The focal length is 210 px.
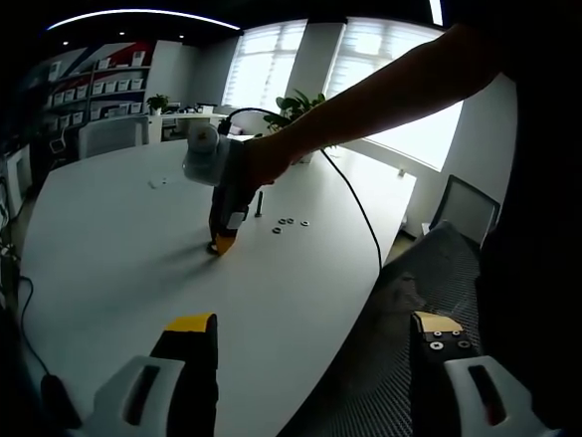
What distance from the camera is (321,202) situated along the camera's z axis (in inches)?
25.04

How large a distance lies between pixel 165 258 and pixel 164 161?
555mm

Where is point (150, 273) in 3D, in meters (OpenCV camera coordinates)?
(-0.219, 0.081, 0.266)

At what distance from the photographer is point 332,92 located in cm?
237.4

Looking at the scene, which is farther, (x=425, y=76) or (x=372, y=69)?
(x=372, y=69)

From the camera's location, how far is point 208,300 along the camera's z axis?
0.852 feet

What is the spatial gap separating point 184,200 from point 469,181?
2469 millimetres

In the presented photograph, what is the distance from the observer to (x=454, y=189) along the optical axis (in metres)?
0.939

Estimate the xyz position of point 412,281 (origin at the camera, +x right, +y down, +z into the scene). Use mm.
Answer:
(201, 104, 299)

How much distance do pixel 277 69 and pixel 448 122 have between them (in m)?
2.680

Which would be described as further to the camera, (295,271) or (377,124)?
(295,271)

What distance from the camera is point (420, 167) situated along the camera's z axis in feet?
6.471

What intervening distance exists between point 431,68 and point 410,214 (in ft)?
7.758

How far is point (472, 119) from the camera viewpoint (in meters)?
1.416

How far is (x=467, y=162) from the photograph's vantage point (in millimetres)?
1598

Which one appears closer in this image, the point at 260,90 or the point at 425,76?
the point at 425,76

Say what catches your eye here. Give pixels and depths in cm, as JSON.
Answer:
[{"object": "upright bolt", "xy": [259, 206], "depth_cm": 47.0}]

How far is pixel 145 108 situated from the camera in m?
3.280
